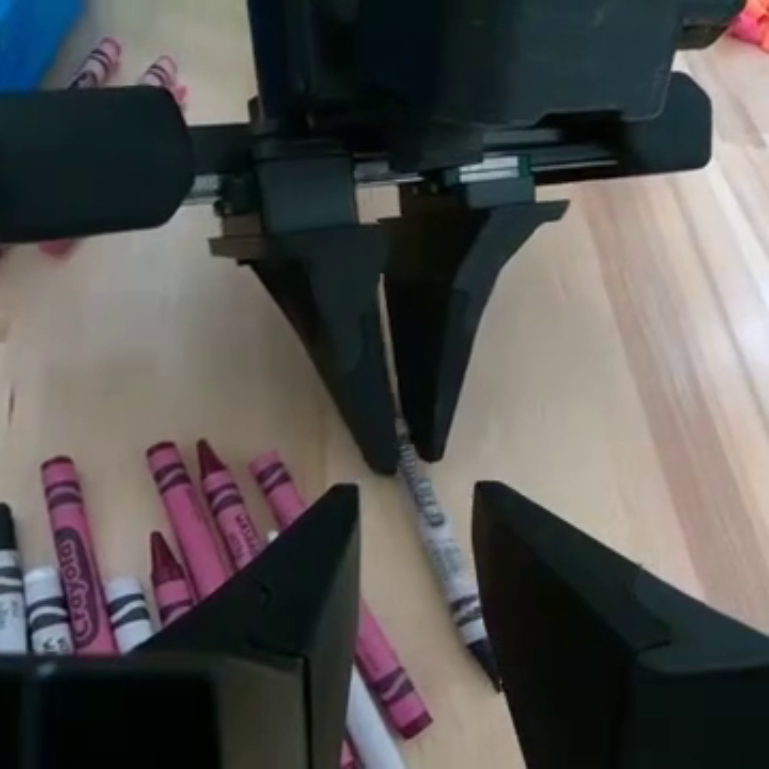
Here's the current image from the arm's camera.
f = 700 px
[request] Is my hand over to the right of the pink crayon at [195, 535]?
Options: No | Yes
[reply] Yes
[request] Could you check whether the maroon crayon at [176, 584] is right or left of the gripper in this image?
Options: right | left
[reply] left
